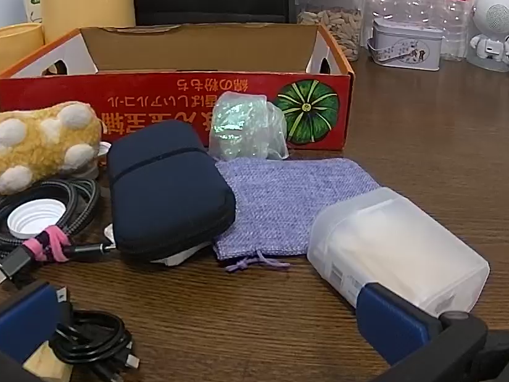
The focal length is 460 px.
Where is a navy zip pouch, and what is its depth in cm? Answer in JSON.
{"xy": [168, 199], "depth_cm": 26.5}
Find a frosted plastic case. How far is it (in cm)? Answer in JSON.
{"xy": [397, 254], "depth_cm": 21.2}
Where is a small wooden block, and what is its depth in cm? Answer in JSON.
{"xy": [48, 368], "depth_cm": 18.9}
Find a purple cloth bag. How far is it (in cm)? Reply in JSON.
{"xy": [295, 202], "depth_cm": 30.4}
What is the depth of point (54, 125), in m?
0.32
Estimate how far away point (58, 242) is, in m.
0.27
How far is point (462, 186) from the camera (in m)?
0.34
